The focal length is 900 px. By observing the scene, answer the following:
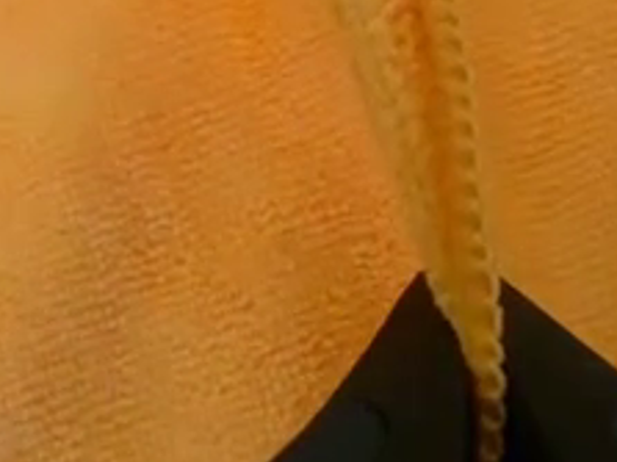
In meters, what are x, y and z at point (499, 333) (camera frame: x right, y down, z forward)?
(0.018, 0.010, 0.084)

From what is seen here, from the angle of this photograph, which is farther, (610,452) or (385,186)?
(385,186)

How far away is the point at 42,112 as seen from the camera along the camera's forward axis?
14.1 centimetres

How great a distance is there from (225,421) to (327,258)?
27 millimetres

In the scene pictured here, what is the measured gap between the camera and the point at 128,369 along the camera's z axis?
0.434ft

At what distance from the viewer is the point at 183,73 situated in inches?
5.48

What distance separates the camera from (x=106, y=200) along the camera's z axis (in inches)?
5.40

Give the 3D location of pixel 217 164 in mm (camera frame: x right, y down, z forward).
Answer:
(-13, -10, 136)

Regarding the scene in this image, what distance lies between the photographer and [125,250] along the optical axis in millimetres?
135

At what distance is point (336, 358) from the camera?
0.414ft

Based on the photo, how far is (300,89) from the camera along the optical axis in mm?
135

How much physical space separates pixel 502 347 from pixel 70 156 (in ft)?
0.266

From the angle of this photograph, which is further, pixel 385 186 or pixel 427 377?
pixel 385 186

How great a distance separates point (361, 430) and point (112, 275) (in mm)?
76

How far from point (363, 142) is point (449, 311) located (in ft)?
0.155

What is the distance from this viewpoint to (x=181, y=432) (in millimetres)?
129

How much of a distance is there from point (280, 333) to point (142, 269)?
0.023m

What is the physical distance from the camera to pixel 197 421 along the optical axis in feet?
0.423

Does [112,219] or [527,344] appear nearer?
[527,344]

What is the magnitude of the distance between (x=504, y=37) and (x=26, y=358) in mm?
83

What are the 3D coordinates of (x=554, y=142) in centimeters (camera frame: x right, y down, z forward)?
(3.6, -1.3, 12.7)
